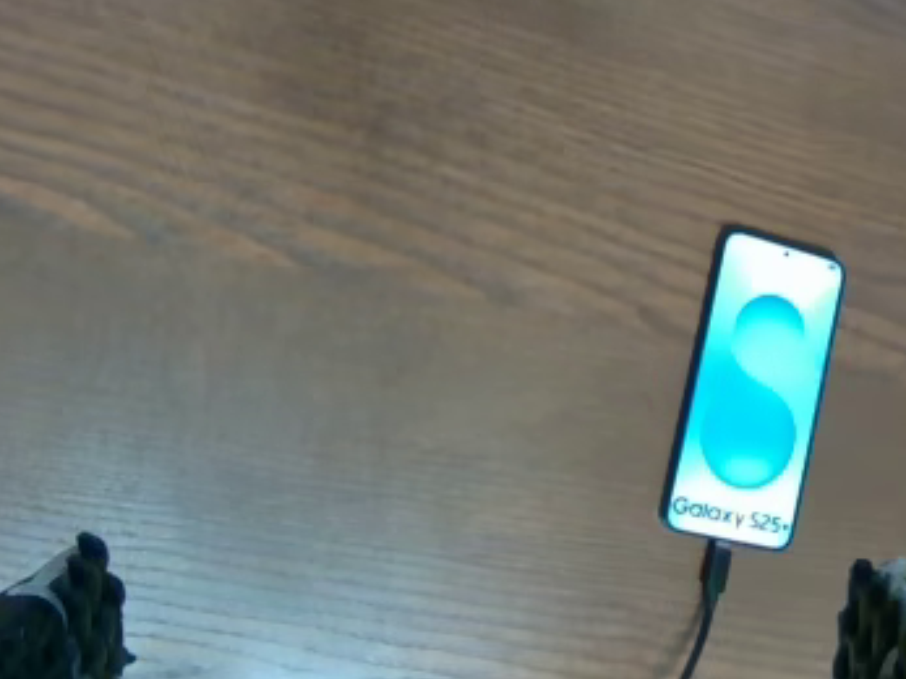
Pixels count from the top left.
Looking down the gripper's axis, how far ahead of the tips is the phone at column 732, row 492?
Answer: Close to 284 millimetres.
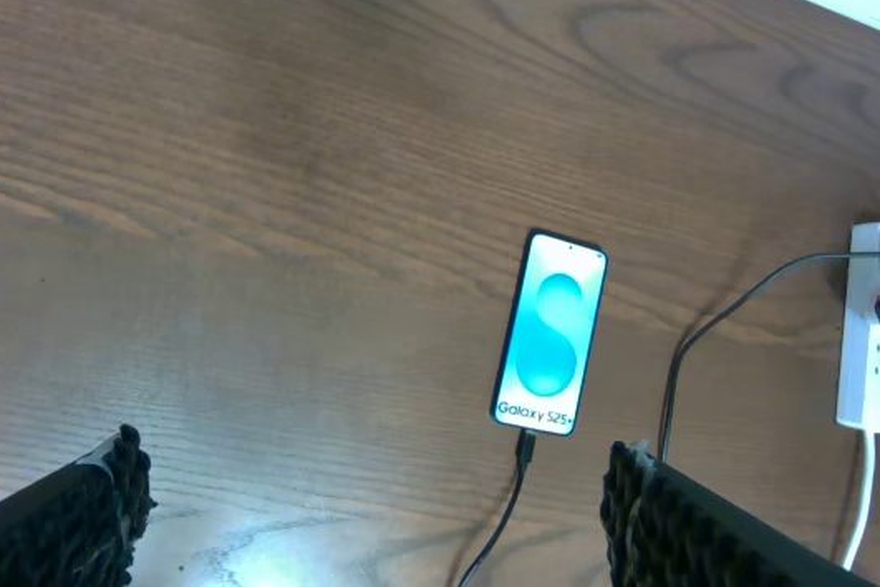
Looking down the gripper's axis, how far ahead of the tips is the phone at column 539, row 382?
Answer: Close to 290 millimetres.
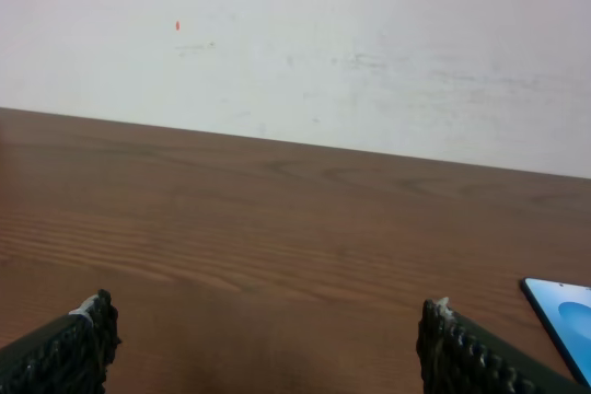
Looking down the gripper's axis, how far ahead of the tips is the phone?
Answer: Close to 175 millimetres.
